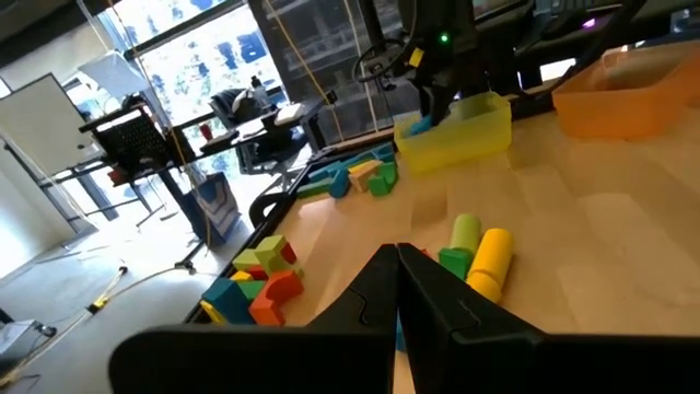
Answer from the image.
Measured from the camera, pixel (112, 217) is 387.3 centimeters away.
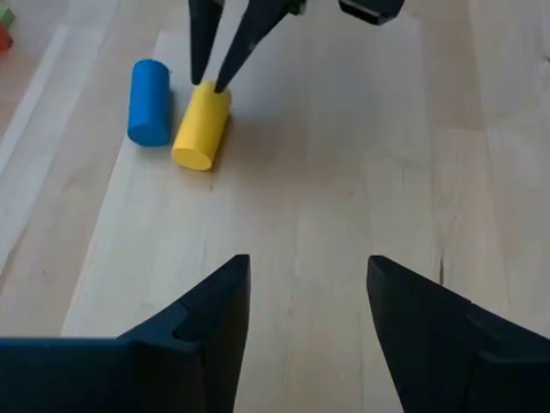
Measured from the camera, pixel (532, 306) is 24.1 centimeters away.
